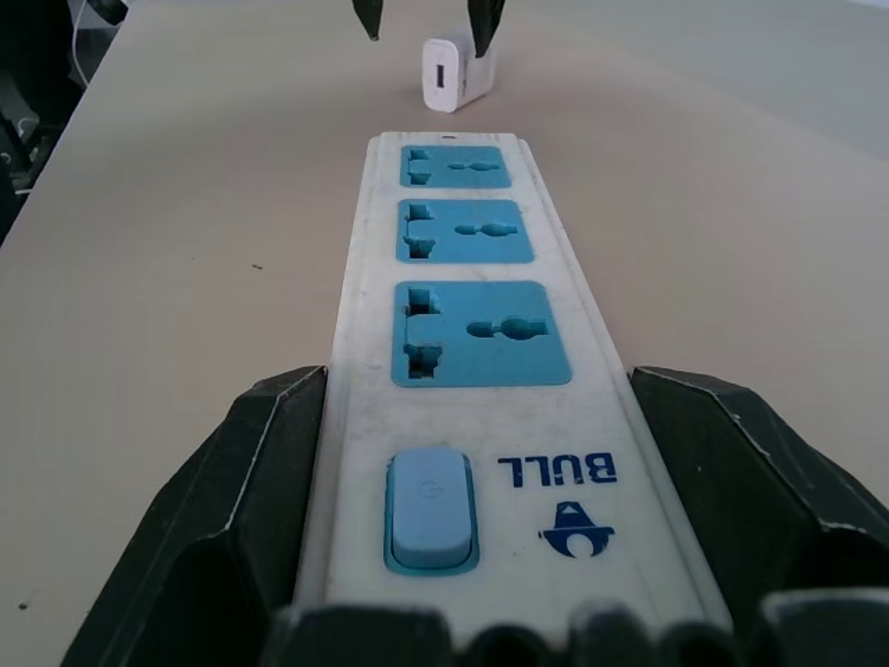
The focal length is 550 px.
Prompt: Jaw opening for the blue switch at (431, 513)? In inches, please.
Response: Close to 0.5 inches.

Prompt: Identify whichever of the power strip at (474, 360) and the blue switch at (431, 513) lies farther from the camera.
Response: The power strip is farther.

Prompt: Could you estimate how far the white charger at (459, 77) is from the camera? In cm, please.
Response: Roughly 26.2 centimetres from the viewpoint.

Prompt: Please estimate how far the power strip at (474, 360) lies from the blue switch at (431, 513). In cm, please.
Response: ~3.3 centimetres

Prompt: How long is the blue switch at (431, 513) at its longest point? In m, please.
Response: I'd put the blue switch at (431, 513) at 0.017 metres.

